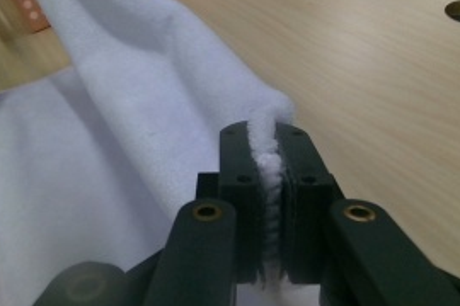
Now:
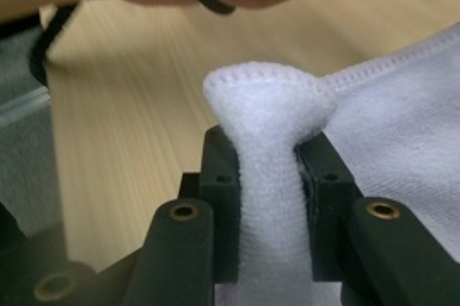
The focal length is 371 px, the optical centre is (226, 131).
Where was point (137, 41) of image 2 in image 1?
out of view
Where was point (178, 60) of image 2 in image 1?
out of view
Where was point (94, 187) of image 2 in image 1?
out of view
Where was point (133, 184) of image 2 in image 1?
out of view
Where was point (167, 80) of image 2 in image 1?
out of view
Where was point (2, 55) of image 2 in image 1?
out of view
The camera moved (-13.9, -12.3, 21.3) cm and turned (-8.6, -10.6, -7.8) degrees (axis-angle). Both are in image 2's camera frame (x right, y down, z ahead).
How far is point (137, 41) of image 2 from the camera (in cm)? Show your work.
Match in image 1: out of view, so can't triangulate
Depth by eye ≈ 26.0 cm
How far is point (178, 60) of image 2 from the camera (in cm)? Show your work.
Match in image 1: out of view, so can't triangulate
Depth by eye ≈ 23.8 cm
